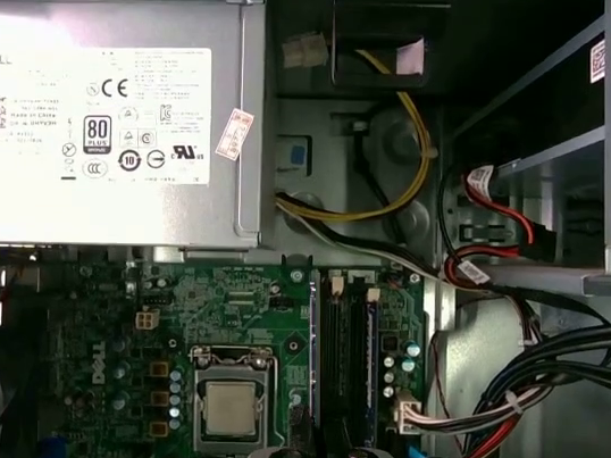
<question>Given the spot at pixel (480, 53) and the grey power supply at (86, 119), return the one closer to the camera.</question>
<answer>the grey power supply at (86, 119)</answer>
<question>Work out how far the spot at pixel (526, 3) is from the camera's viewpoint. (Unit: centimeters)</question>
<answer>15.0cm</answer>
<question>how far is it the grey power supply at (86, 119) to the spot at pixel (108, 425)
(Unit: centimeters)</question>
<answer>21.1cm</answer>
